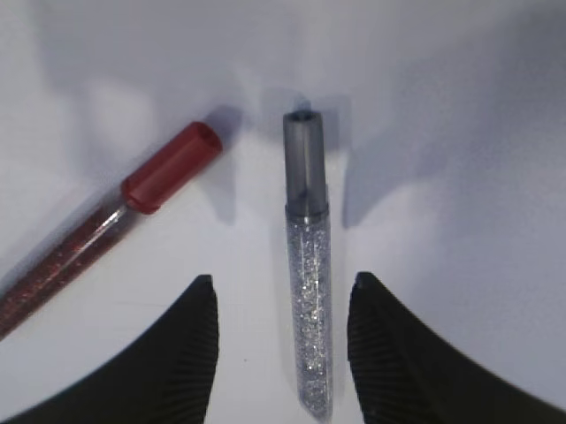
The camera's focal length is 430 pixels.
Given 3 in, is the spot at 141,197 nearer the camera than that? no
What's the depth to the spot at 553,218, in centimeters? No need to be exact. 14 cm
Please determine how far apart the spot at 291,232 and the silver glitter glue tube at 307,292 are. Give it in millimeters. 23 mm
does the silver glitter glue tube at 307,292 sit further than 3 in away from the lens yes
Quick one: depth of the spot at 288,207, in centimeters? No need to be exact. 14 cm
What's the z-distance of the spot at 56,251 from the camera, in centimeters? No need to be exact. 15 cm
